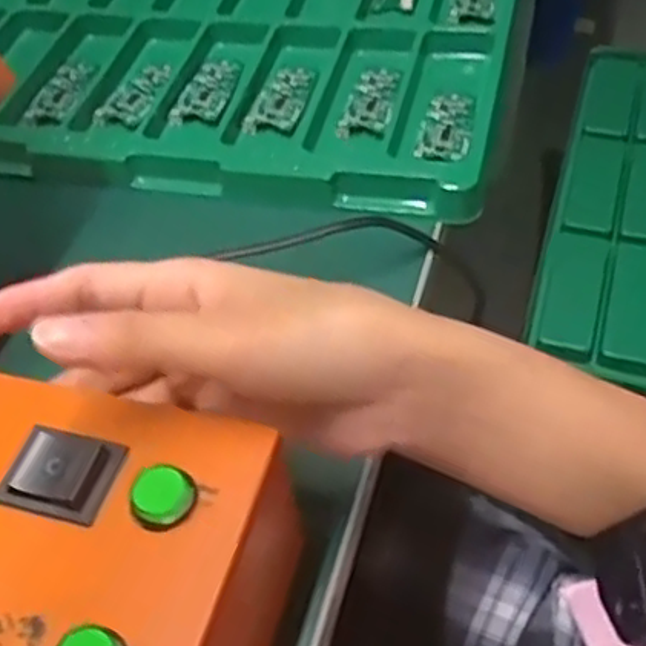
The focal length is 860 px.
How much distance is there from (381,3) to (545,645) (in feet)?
1.23

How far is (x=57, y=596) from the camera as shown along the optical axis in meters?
0.22

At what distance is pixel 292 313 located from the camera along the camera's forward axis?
0.24 m

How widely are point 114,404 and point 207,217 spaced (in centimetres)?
19.5

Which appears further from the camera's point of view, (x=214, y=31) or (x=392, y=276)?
(x=214, y=31)

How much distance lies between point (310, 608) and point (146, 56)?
361mm

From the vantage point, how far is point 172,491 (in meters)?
0.23

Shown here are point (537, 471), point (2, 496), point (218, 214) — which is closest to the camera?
point (2, 496)

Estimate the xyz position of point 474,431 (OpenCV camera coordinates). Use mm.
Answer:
(45, 33, 259)

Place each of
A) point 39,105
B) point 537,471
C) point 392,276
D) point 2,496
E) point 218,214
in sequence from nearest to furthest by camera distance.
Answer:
point 2,496
point 537,471
point 392,276
point 218,214
point 39,105

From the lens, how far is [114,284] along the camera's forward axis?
271 millimetres

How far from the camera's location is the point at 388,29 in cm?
48.3

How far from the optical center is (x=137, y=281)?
26.9cm

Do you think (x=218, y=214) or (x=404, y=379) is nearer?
(x=404, y=379)

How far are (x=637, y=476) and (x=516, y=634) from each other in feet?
0.77

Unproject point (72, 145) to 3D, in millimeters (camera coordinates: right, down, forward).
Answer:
(-125, -89, 430)

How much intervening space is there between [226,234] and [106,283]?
0.17m

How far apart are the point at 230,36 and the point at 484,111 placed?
0.16 metres

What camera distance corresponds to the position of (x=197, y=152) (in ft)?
1.38

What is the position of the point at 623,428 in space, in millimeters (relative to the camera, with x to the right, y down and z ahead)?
(93, 33, 269)

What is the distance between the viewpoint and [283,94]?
45.8cm

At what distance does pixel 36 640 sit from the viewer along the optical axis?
0.21m

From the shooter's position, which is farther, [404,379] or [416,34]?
[416,34]
